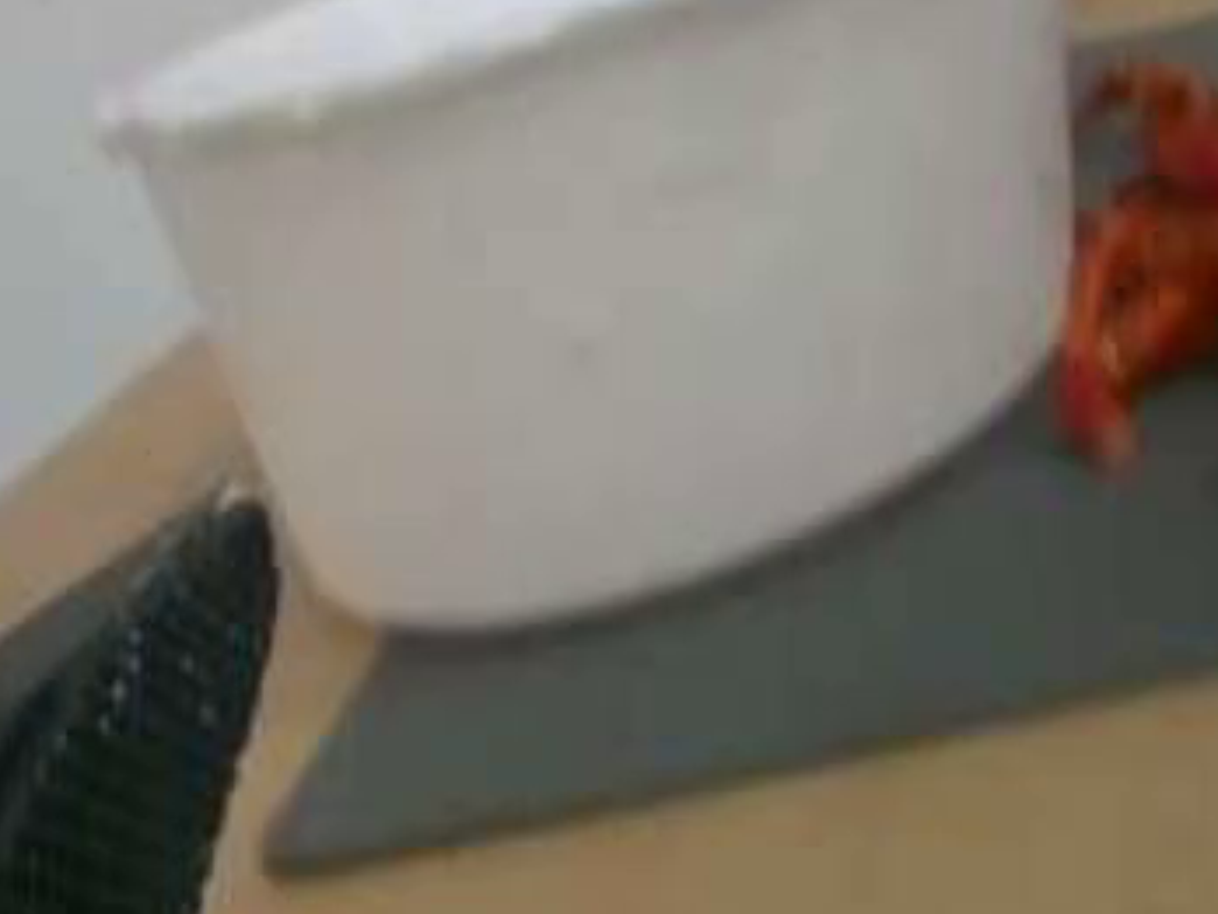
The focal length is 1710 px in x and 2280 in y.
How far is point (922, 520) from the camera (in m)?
0.329
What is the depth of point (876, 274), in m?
0.321
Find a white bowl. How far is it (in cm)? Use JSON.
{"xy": [617, 232], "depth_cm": 30.2}
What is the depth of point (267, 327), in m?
0.326
